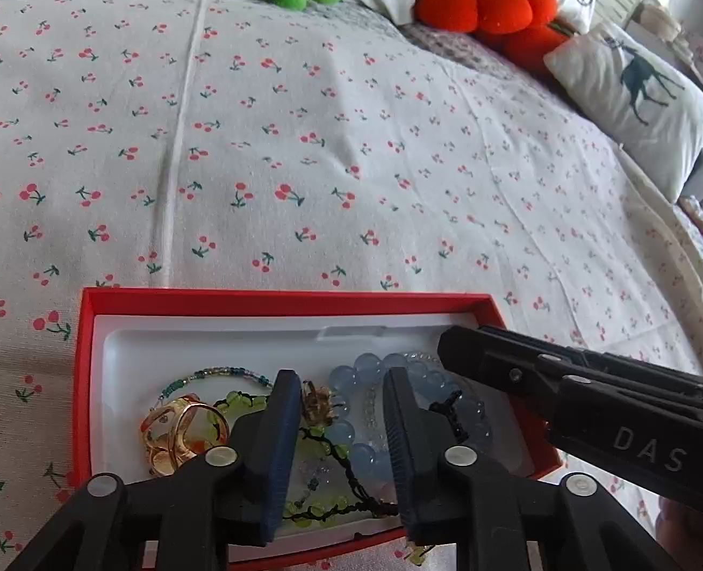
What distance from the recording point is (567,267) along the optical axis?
33.0 centimetres

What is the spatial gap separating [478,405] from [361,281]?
0.100 metres

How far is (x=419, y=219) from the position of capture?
269 millimetres

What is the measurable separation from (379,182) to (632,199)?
0.434 meters

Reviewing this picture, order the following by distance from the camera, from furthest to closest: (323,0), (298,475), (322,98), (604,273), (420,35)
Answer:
(420,35) → (323,0) → (604,273) → (322,98) → (298,475)

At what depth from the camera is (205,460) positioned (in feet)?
0.249

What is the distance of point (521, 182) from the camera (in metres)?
0.395

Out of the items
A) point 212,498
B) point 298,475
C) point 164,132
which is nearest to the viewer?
point 212,498

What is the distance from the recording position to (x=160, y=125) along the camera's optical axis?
23.6cm

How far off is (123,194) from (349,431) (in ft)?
0.571

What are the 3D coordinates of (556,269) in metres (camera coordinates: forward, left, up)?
(0.317, -0.181, 0.013)

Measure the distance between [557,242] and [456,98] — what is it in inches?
7.66

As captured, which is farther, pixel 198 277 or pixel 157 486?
pixel 198 277

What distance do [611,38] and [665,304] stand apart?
0.655 meters

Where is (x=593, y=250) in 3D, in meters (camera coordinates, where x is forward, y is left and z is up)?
(0.371, -0.262, 0.036)

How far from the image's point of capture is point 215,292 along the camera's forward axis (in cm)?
13.2

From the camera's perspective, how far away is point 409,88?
361mm

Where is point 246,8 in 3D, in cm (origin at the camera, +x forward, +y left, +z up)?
(31.6, 10.4, 27.6)

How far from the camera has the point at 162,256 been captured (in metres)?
0.184

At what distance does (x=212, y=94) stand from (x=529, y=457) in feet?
1.033

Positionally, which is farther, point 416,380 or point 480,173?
point 480,173

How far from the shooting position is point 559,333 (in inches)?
10.76

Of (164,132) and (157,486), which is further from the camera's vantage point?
(164,132)
